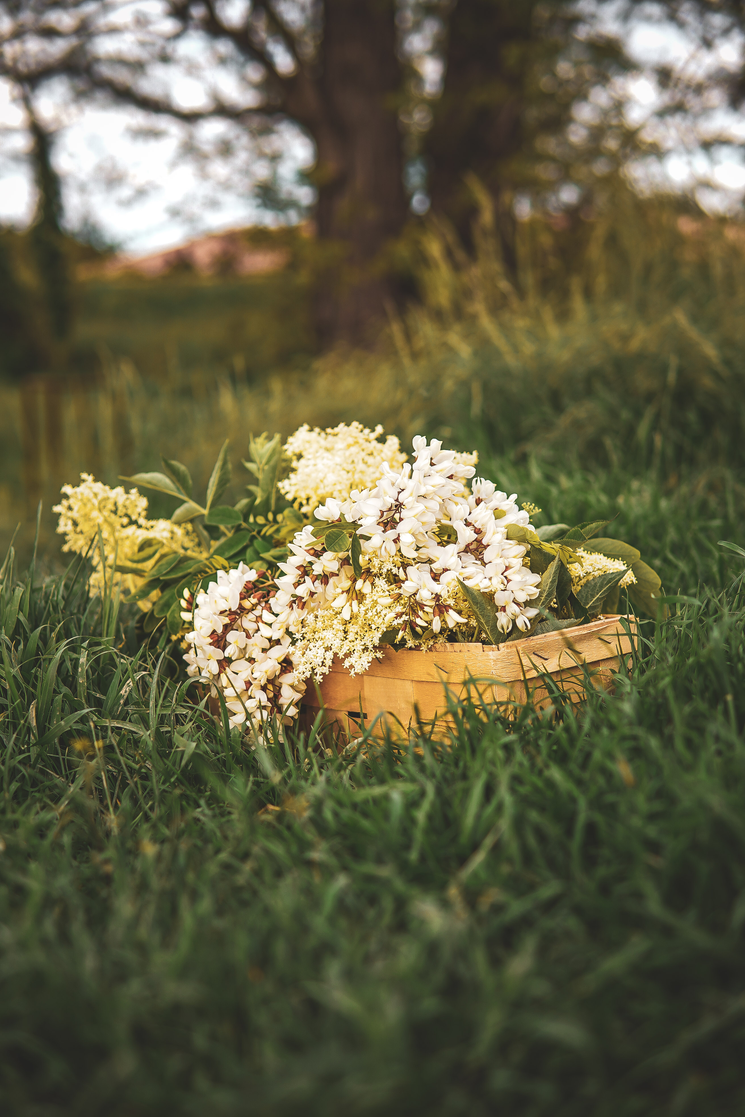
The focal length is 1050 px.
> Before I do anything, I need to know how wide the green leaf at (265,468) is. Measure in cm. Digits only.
3.6
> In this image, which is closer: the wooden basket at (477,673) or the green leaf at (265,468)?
wooden basket
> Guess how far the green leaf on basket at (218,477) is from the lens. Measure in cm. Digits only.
107.6
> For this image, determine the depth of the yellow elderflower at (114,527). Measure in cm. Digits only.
112.1
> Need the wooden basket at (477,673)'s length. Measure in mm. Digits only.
305
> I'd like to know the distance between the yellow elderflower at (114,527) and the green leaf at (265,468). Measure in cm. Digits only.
17.8
